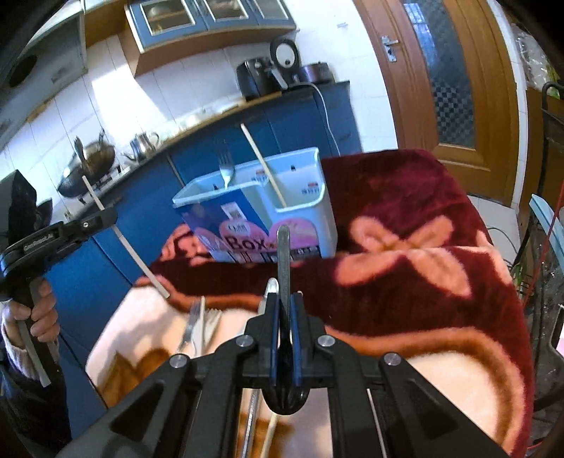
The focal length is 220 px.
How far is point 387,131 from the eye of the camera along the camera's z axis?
1.196 m

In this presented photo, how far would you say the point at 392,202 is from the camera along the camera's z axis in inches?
10.78

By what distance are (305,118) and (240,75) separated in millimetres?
488

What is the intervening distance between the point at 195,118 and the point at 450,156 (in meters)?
1.472

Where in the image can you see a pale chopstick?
[123,239]

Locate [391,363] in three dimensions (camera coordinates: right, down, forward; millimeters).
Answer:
(40, 44, 63)

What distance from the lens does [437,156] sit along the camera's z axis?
1.014 meters

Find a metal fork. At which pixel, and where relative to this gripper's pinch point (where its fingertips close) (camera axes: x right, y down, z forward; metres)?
(225, 169), offset (-0.076, -0.136, 0.137)

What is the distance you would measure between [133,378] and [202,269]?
0.193 meters

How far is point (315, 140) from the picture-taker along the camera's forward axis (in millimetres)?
1083

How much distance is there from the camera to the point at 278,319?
9.5cm

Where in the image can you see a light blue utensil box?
(310, 197)

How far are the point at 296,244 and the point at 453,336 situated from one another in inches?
7.29

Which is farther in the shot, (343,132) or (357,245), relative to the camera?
(343,132)

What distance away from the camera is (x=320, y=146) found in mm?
1121

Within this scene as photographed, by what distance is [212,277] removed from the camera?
28.6cm

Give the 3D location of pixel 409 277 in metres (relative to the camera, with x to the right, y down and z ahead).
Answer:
(0.119, 0.031, 0.178)

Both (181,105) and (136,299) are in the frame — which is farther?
(181,105)

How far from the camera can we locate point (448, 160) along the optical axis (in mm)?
970

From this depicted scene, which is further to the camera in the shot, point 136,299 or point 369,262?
point 136,299

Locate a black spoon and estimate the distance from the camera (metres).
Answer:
(283, 254), 0.118 metres
